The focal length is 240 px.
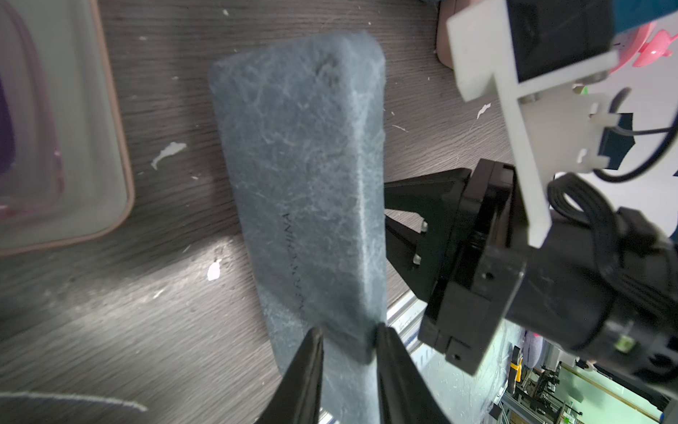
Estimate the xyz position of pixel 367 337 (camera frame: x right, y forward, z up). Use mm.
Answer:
(11, 91, -43)

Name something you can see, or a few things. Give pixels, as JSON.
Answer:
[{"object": "lid", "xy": [305, 164]}]

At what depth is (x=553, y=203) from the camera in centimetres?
9.6

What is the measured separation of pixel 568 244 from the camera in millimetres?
95

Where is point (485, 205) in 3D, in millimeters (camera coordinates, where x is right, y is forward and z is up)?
(71, 115, 3)

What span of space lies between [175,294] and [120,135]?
73 mm

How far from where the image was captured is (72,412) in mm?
112

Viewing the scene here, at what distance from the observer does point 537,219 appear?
0.303 feet

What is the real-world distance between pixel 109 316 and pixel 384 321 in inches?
4.75

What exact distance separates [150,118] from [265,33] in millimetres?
66

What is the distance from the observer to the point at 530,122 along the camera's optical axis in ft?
0.307

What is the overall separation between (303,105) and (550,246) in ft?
0.355

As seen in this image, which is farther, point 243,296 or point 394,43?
point 394,43

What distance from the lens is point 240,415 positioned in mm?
167

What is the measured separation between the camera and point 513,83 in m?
0.085

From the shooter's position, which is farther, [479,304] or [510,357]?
[510,357]

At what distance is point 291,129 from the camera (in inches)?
2.90

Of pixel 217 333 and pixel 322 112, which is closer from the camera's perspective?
pixel 322 112
